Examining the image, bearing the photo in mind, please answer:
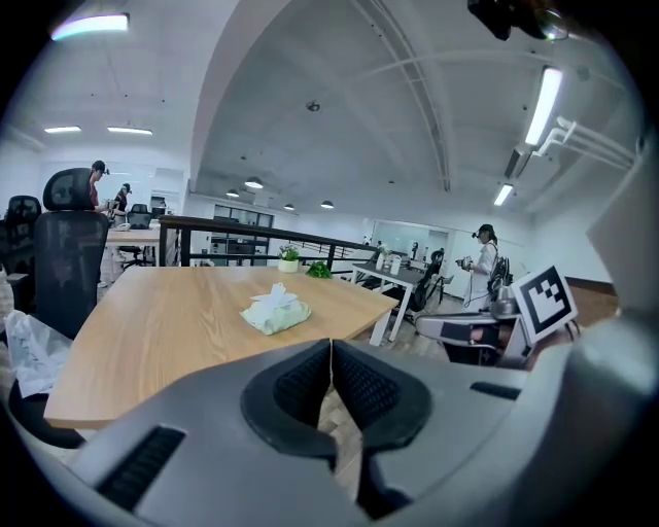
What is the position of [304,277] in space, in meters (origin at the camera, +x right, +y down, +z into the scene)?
(-0.148, 0.084, 0.958)

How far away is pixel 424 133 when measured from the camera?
7.533ft

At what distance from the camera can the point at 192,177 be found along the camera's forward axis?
3184 millimetres

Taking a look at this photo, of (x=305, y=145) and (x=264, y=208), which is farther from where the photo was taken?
(x=264, y=208)

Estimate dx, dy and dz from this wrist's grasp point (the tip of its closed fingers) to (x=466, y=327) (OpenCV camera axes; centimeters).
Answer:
(14.9, 1.9, 2.4)

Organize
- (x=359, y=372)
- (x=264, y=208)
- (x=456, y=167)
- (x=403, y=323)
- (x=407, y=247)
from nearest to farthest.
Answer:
(x=359, y=372) → (x=403, y=323) → (x=456, y=167) → (x=407, y=247) → (x=264, y=208)

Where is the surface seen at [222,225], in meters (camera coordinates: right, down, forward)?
(-0.695, -0.252, 0.902)

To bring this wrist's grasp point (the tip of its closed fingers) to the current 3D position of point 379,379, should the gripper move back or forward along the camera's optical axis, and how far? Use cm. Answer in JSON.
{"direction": "back", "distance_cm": 5.0}

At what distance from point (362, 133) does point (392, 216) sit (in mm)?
2901

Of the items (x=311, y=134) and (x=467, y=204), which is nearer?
(x=311, y=134)

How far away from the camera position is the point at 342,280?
3.456ft

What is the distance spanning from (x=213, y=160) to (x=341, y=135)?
13.675 feet

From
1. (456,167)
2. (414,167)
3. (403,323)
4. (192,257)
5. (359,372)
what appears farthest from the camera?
(414,167)

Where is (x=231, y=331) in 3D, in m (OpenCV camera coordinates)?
(-0.245, 0.172, 0.339)

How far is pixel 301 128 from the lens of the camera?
9.347 feet

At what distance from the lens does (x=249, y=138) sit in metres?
3.125

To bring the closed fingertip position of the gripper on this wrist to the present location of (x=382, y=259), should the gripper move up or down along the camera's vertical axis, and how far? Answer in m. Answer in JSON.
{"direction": "up", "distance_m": 0.104}

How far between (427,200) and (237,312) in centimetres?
578.3

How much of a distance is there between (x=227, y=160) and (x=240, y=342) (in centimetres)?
596.2

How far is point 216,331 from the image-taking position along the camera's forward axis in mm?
320

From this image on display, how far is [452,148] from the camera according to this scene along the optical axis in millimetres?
2358

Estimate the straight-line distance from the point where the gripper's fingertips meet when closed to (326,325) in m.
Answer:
0.386

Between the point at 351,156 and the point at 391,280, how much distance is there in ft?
12.533

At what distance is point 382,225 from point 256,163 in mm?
4945

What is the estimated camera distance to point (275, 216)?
271.46 inches

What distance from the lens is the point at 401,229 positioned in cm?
530.6
